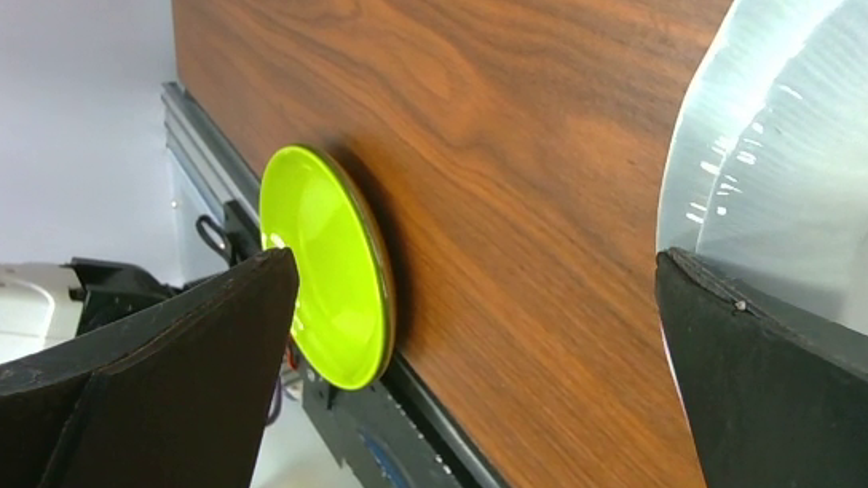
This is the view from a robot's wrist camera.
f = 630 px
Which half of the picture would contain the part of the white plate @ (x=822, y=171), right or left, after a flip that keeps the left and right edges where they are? right
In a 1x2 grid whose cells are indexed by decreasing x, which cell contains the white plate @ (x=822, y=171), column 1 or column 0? column 0
